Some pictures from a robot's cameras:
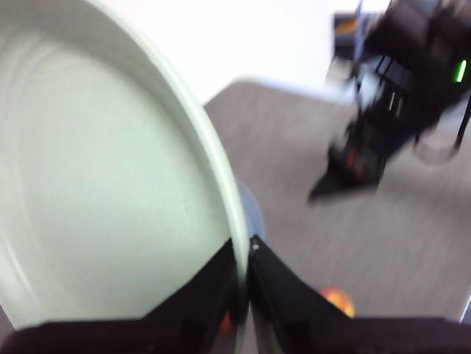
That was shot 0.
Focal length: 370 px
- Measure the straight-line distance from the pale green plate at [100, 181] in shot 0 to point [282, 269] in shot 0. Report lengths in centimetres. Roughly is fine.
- Around 11 cm.
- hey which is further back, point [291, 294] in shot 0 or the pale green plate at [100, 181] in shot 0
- The pale green plate at [100, 181] in shot 0.
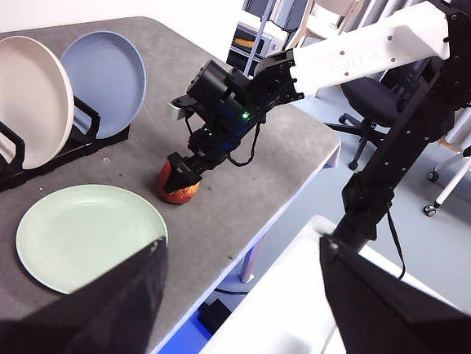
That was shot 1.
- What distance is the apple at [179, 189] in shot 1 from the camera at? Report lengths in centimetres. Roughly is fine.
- Around 62 cm.
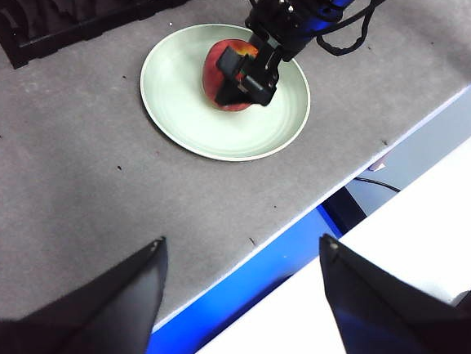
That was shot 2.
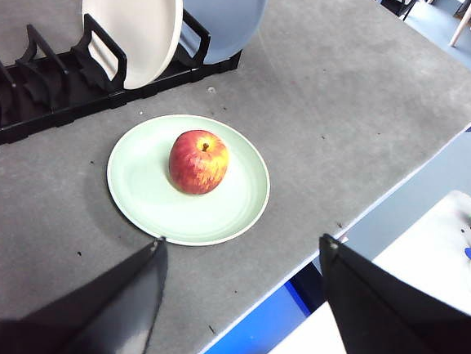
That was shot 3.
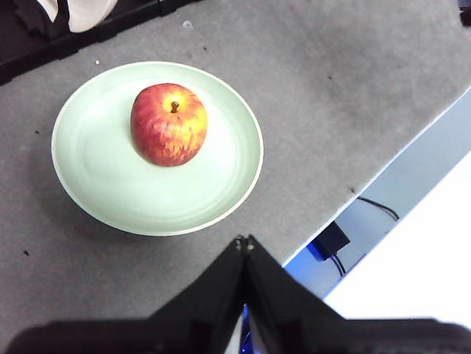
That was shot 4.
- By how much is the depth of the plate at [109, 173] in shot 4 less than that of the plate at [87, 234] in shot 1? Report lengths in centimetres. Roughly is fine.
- 20 cm.
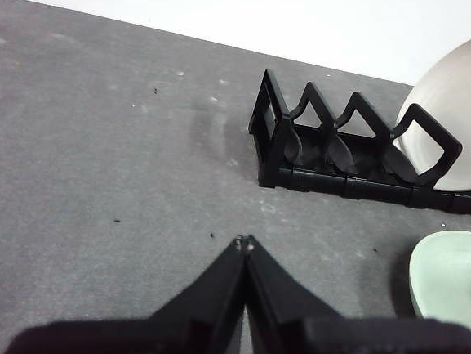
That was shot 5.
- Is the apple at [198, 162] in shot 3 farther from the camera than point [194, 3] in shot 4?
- No.
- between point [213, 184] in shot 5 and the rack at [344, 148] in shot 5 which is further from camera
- The rack at [344, 148] in shot 5.
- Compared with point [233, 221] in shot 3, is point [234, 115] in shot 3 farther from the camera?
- Yes.
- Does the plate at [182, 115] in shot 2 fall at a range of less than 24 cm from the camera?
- No.
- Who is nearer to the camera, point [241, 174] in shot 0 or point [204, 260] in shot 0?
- Point [204, 260] in shot 0.
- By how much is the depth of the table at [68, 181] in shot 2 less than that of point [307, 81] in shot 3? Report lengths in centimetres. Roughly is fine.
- 29 cm.
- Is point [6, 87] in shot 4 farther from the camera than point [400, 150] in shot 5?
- No.
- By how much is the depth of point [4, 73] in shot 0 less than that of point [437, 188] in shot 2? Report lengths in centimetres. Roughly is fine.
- 26 cm.
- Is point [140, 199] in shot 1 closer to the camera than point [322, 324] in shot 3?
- No.
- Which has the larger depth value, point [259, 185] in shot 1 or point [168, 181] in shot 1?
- Point [259, 185] in shot 1.
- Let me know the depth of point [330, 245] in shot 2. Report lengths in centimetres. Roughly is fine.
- Around 12 cm.
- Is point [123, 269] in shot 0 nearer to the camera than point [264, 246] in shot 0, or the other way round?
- Point [264, 246] in shot 0.
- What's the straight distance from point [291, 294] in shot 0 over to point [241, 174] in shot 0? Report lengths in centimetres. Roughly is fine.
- Around 81 cm.
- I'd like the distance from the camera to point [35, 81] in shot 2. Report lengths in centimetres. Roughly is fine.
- Around 43 cm.
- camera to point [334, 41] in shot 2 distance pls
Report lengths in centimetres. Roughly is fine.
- Around 53 cm.
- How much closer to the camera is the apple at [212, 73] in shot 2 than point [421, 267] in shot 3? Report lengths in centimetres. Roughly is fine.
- 8 cm.
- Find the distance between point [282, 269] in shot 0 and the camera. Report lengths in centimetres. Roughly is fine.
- Around 10 cm.
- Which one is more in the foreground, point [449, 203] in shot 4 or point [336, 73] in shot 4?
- Point [449, 203] in shot 4.
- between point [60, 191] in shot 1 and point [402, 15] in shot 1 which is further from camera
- Point [60, 191] in shot 1.
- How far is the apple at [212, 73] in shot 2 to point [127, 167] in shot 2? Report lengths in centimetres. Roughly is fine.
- Around 14 cm.
